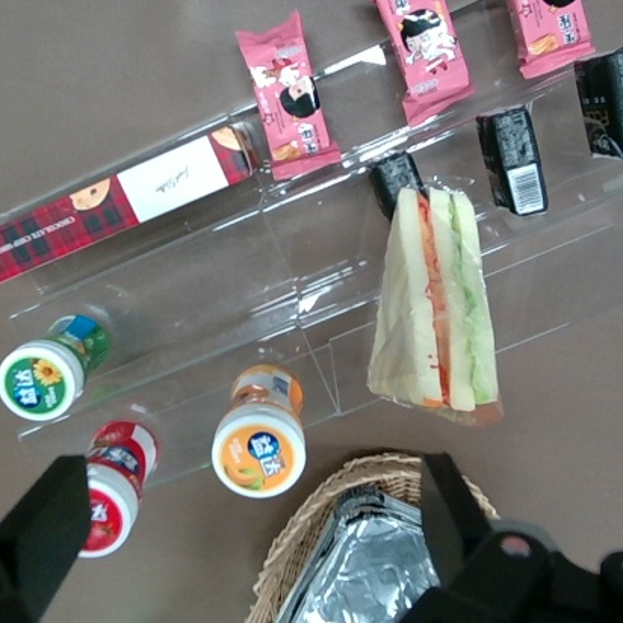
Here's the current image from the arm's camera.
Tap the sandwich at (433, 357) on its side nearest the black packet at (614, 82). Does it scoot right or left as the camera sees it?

left

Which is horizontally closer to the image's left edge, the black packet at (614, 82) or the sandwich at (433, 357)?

the sandwich

